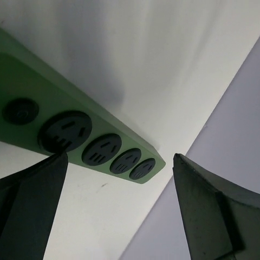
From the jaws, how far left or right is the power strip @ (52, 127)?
1.5in to the left

